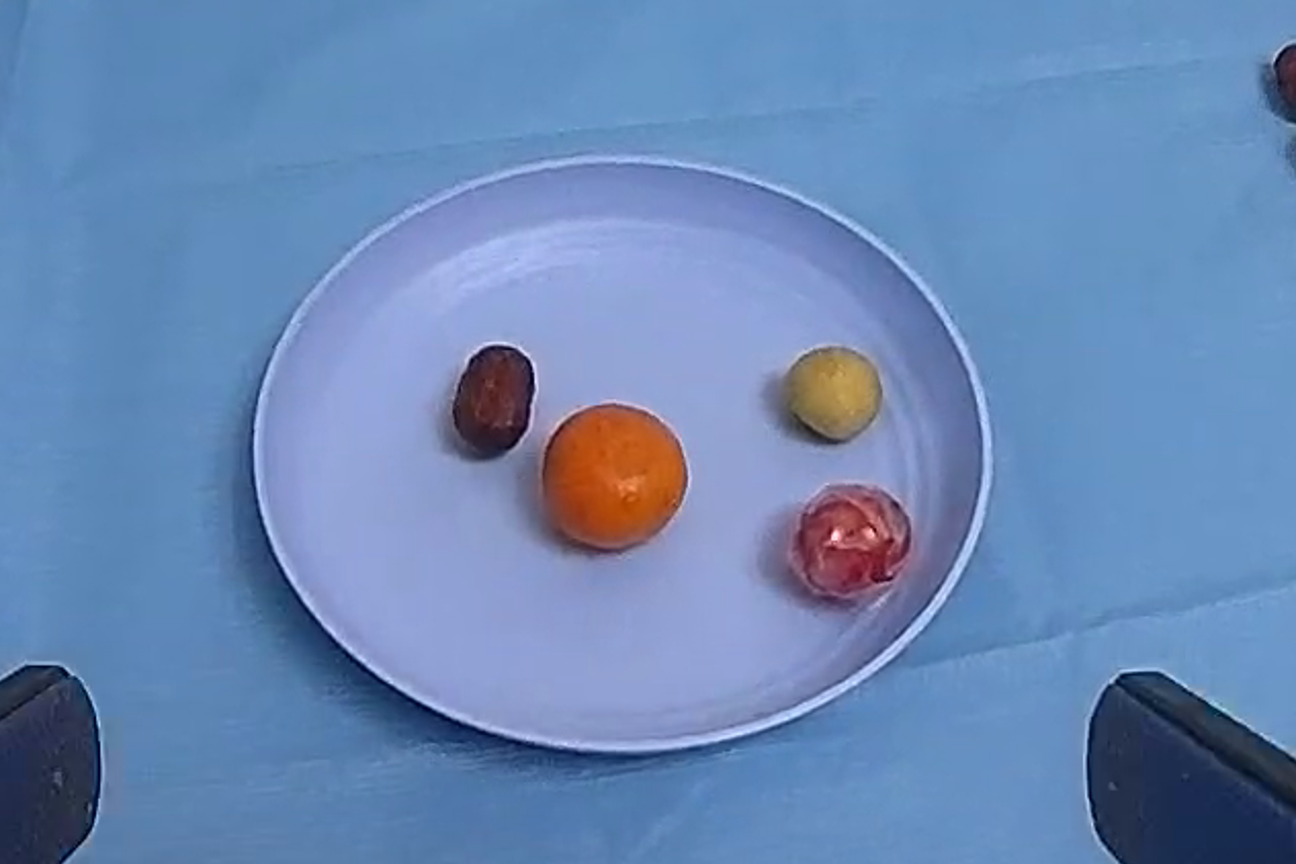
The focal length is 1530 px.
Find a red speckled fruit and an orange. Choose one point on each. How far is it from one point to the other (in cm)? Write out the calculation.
Red speckled fruit: at (848, 541), depth ≈ 37.8 cm
Orange: at (609, 459), depth ≈ 39.1 cm
Offset across the image ≈ 6.4 cm
Depth offset = 39.1 − 37.8 = 1.3 cm
Total distance = √(offset across the image² + depth offset²) = √(6.4² + 1.3²) = 6.5 cm
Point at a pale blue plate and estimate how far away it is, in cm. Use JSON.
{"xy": [654, 283], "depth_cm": 46.1}
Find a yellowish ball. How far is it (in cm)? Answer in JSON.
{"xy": [836, 394], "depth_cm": 41.9}
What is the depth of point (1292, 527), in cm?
40.5
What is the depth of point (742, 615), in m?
0.391
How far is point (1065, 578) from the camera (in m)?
0.399
